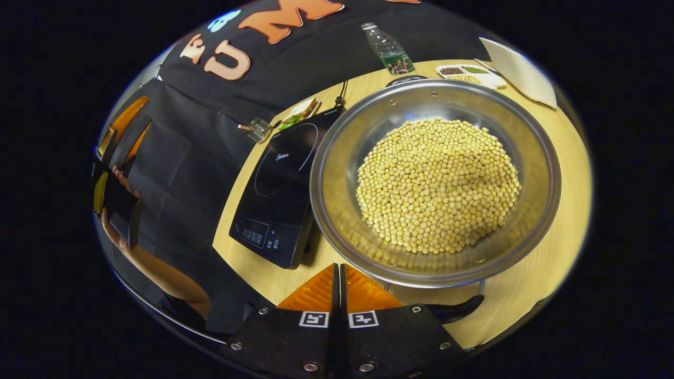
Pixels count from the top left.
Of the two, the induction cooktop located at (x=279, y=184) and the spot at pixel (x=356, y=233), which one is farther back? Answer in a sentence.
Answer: In terms of distance to the camera, between the induction cooktop located at (x=279, y=184) and the spot at pixel (x=356, y=233) the larger belongs to the induction cooktop located at (x=279, y=184).
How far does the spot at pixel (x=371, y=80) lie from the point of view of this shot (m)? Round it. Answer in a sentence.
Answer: Seen from the camera, the spot at pixel (x=371, y=80) lies at a depth of 0.43 metres.
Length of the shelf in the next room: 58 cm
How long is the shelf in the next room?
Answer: 58 cm
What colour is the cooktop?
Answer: The cooktop is black.
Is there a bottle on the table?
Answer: Yes, there is.
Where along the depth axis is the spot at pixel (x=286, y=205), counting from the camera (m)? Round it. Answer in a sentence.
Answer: From the lens, the spot at pixel (x=286, y=205) is about 0.25 metres away.
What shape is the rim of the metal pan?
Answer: Round
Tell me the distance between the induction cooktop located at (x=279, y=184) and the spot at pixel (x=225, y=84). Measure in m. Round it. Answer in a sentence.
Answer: Measured point to point, the induction cooktop located at (x=279, y=184) and the spot at pixel (x=225, y=84) are 0.72 metres apart.
